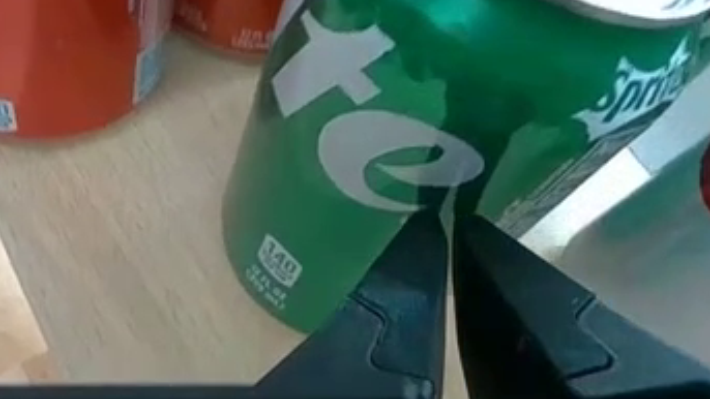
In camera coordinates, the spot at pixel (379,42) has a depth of 9.4 cm.
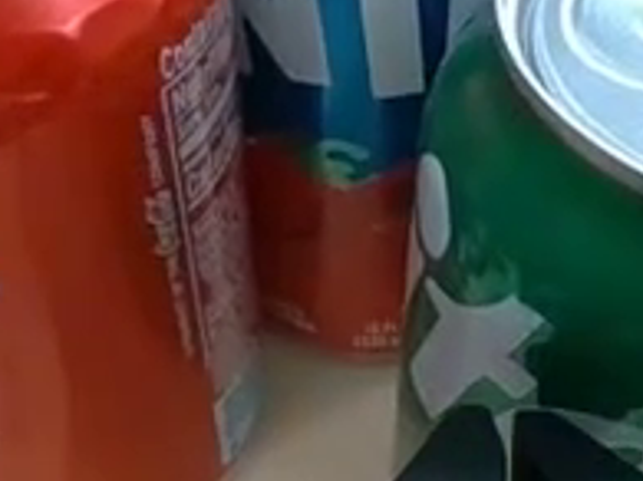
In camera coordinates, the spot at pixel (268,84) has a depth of 16.6 cm.
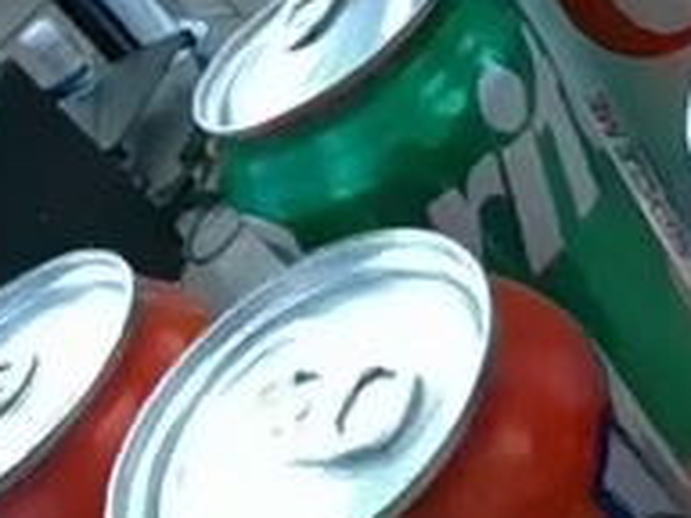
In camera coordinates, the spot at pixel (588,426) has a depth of 13.0 cm.
